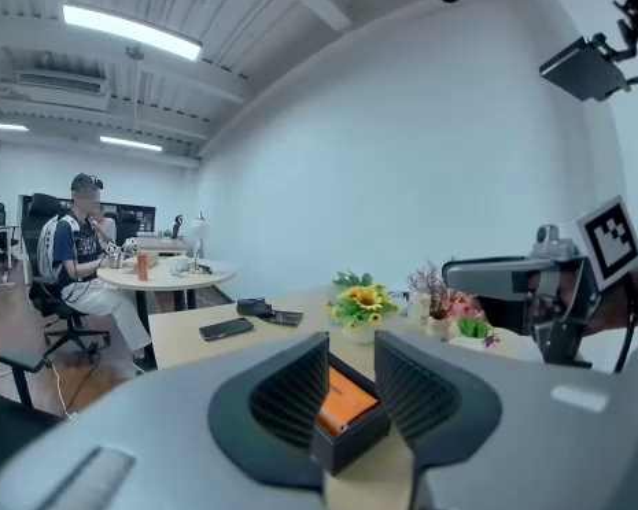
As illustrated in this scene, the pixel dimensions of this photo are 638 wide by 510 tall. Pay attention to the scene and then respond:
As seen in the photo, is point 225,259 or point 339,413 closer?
point 339,413

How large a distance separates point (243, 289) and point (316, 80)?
237.4 centimetres

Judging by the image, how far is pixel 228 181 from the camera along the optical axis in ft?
9.071

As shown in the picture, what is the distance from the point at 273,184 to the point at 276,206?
231 millimetres

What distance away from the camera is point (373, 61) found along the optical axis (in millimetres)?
1064

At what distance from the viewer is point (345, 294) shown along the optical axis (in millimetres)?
649

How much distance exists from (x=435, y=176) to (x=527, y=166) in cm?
45.5

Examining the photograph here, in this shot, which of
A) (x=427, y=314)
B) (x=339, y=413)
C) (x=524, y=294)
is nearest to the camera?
(x=524, y=294)

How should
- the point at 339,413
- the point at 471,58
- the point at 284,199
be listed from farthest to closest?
the point at 284,199 > the point at 471,58 > the point at 339,413

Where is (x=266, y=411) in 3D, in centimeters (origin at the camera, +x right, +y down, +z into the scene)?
(-2.1, 6.0, 7.0)

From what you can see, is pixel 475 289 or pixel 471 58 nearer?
pixel 475 289

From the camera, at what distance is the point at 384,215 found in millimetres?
1144

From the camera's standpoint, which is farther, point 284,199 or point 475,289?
point 284,199

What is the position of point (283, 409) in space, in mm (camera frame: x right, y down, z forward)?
(-17, 66, 79)

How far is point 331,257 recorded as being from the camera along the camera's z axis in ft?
4.787

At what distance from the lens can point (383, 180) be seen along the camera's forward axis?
112.9 centimetres

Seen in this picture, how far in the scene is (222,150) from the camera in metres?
2.976

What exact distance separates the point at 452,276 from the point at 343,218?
121.9cm

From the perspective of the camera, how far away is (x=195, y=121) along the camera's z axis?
3109mm

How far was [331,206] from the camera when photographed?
143.2 cm

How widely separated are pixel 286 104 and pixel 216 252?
2381 mm

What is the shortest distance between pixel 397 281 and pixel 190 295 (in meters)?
1.617

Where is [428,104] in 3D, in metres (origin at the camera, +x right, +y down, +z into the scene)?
(0.589, -0.836, 0.872)
